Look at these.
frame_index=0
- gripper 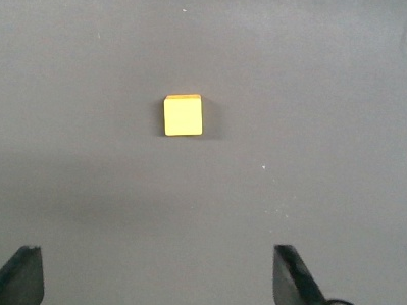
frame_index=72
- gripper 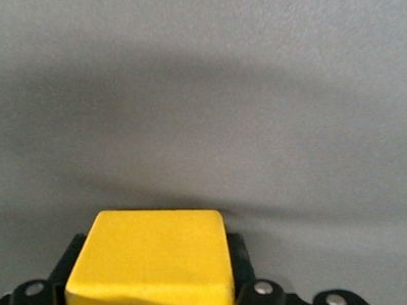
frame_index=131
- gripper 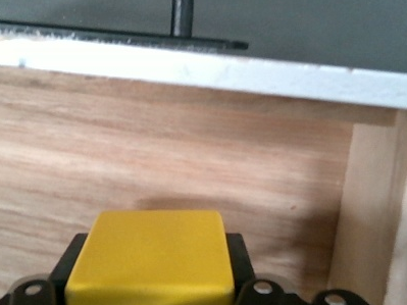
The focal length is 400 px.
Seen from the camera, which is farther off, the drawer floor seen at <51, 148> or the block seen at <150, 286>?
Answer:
the drawer floor
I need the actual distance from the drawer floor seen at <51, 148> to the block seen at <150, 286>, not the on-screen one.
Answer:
9.3 cm
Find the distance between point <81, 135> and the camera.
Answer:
17.5 cm
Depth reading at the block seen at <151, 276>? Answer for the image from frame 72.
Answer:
11.7 cm
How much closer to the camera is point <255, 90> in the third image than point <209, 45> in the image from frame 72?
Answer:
4.3 cm
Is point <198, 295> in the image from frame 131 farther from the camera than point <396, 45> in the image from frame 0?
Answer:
nope
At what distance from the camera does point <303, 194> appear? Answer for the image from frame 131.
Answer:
18.0 cm
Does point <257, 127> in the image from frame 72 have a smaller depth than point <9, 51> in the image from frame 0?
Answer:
yep
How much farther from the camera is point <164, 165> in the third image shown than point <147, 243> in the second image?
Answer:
4.6 cm
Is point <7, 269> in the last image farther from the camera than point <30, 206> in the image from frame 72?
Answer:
yep
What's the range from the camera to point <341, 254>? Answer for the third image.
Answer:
17.5 cm
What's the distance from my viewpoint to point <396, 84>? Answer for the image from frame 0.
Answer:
58.0 cm
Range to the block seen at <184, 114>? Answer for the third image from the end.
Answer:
53.4 cm
